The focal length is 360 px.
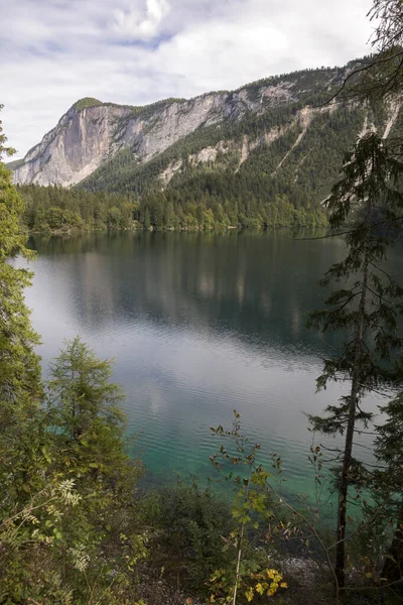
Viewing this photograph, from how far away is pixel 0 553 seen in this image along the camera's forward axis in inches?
133

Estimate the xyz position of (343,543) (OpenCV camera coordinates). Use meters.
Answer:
(3.12, 5.32, 7.97)

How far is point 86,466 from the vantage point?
9.77 m

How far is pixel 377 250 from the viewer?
863 cm

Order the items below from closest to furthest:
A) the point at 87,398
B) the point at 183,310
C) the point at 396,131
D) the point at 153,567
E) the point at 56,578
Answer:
the point at 56,578, the point at 396,131, the point at 153,567, the point at 87,398, the point at 183,310

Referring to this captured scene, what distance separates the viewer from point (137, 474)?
41.9ft

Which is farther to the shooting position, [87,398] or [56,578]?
[87,398]

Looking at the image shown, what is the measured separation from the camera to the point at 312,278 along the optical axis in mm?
55375

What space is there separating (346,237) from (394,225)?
6.99 feet

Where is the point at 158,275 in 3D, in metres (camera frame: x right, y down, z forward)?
(-6.96, -4.34, 58.78)

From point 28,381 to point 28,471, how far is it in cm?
1028

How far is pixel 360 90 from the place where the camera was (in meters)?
5.05

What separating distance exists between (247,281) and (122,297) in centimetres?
1918

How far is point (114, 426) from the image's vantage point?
12203 millimetres

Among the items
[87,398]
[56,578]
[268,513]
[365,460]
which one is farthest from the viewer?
[365,460]

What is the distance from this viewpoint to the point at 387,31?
14.4 feet

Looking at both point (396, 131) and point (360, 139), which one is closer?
point (396, 131)

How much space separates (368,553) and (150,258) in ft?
223

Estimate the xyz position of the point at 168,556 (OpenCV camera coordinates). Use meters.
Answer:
(-0.87, 6.72, 9.59)

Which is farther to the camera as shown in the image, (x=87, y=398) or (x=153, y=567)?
(x=87, y=398)

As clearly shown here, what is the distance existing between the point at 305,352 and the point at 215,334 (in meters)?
8.77

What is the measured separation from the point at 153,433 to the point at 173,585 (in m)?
10.7

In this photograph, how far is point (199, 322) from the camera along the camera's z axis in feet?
125
